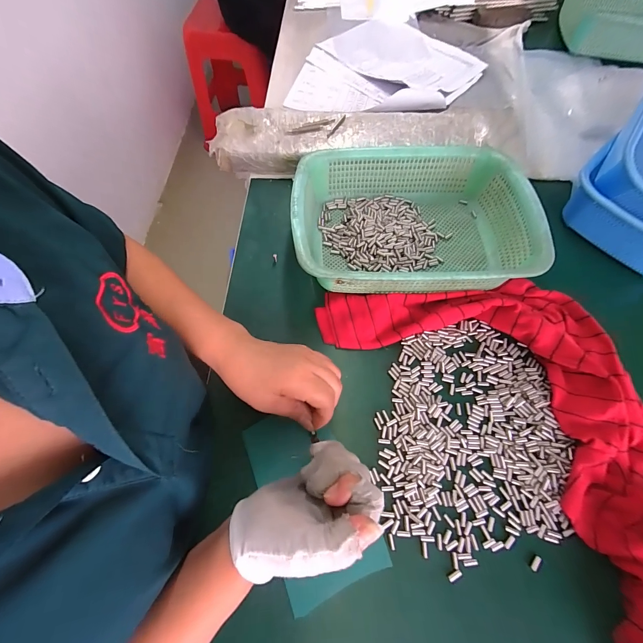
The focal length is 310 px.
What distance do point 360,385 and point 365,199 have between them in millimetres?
279

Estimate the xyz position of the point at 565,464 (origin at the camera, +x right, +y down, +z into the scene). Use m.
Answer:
(0.255, 0.149, 0.332)

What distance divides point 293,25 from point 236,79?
0.837 meters

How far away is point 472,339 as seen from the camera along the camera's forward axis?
39.9 cm

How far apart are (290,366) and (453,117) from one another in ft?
1.674

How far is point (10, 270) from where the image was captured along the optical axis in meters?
0.141

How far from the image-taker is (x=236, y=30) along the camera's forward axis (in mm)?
1119

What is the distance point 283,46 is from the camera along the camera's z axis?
653 millimetres

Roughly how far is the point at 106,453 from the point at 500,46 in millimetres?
961

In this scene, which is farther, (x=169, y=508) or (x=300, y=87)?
(x=300, y=87)

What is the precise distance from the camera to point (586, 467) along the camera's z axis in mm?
319

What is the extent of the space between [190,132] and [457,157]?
1.480 metres

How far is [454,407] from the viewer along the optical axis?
36.4 cm

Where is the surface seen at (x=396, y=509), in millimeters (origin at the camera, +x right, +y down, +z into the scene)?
(76, 191, 321)

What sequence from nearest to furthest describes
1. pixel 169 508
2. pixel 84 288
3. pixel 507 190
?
pixel 84 288
pixel 169 508
pixel 507 190

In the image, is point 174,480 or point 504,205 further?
point 504,205

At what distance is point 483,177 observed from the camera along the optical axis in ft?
1.479

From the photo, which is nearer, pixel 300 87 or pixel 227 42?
pixel 300 87

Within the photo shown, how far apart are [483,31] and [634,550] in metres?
0.938

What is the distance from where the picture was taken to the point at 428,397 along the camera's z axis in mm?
366

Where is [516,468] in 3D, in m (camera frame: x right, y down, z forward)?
(0.207, 0.156, 0.337)

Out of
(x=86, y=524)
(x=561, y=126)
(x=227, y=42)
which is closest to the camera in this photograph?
(x=86, y=524)

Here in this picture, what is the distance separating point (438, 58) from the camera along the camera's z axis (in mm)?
651
